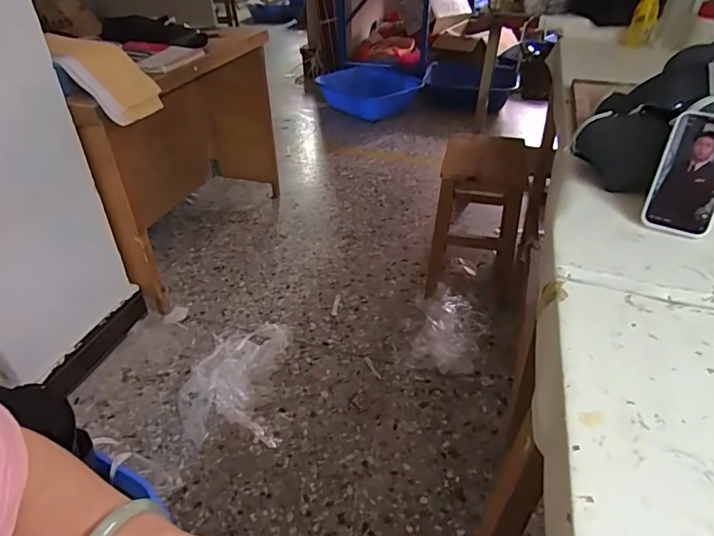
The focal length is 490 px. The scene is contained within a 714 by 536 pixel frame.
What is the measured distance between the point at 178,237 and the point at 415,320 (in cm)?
103.1

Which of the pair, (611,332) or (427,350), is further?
(427,350)

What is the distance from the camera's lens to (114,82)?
122.3 cm

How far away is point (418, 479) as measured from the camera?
3.710ft

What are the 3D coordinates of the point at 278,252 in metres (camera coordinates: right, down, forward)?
(-0.303, -0.062, 1.890)

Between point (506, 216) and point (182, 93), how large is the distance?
4.504 ft

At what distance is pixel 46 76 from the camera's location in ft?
3.694

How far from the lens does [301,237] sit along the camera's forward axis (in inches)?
78.30

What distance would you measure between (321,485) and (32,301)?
32.85 inches

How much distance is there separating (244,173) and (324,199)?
1.292ft

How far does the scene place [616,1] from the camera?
158.7 cm

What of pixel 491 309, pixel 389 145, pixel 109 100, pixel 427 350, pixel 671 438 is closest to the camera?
pixel 671 438

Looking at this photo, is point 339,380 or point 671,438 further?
point 339,380

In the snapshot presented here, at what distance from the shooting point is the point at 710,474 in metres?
0.381

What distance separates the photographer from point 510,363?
1.388m

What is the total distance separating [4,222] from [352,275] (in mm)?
1052

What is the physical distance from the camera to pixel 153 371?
140.0 centimetres

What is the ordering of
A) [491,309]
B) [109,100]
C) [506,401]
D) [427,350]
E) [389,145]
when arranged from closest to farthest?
[109,100], [506,401], [427,350], [491,309], [389,145]

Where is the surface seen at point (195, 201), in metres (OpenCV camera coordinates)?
(-0.728, -0.299, 2.186)

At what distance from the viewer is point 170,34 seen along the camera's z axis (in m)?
1.698

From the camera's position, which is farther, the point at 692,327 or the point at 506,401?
the point at 506,401

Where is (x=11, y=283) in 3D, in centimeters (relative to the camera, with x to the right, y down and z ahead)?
(-80.6, 3.7, 113.6)

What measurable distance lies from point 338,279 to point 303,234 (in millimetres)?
348
